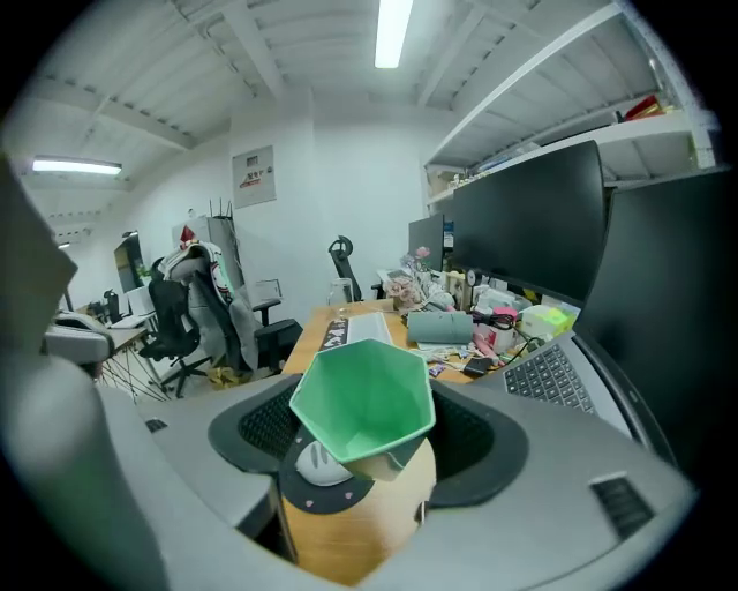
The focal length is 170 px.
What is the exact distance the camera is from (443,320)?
0.475 metres

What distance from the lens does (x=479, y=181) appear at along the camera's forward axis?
0.506 metres

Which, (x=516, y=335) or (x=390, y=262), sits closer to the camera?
(x=516, y=335)

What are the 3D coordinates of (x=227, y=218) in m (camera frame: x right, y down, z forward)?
(-1.400, -0.775, 1.432)

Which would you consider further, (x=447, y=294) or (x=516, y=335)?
(x=447, y=294)

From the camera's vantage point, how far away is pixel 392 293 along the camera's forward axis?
0.724 metres

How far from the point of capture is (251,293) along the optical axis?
1.696m

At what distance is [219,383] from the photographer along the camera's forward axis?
1.159 meters

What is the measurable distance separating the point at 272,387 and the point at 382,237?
1.812m

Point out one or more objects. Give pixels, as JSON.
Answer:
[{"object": "faceted green plastic cup", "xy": [363, 401]}]

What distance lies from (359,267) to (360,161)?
3.637 feet

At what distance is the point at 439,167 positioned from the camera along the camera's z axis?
148.9cm

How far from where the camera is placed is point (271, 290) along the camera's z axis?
5.544 feet

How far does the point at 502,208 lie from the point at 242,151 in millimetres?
2206

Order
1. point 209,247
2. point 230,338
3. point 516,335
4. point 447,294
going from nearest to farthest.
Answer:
1. point 516,335
2. point 447,294
3. point 209,247
4. point 230,338

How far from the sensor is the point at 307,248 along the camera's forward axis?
164.2 cm

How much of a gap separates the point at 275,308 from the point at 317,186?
1344 mm

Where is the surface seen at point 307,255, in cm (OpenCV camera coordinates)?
(-56.6, -38.3, 166.0)
